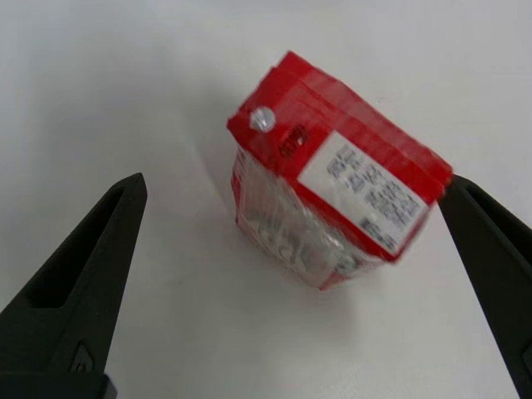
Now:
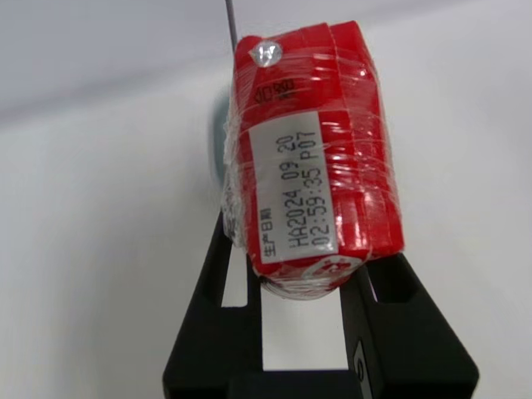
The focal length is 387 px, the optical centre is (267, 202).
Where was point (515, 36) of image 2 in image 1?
out of view
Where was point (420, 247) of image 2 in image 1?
[433, 0]
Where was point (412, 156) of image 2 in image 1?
out of view
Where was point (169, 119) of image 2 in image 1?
out of view
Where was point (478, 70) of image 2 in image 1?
out of view
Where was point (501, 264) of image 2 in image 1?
out of view
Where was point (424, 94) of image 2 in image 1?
out of view
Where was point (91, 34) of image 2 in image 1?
out of view
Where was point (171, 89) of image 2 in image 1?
out of view
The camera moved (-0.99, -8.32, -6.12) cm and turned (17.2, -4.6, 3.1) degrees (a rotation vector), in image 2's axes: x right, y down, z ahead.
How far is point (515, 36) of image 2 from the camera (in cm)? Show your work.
In image 1: out of view, so can't triangulate
Depth ≈ 41.5 cm
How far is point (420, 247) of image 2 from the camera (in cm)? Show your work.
In image 1: (433, 0)
Lens distortion: small
Without the rotation = (433, 0) rotated by (-17.2, 4.6, -3.1) degrees = (444, 118)
Disparity in y = 118 - 247 = -129 px
Pixels from centre = 118 - 202 = -84 px
Depth = (focal length × move down - pixels from centre × move ahead) / disparity = (387 × (-8.32) - (-84) × (-6.12)) / (-129) = (-3219.84 - 514.08) / (-129) = -3733.92 / (-129) = 28.9 cm
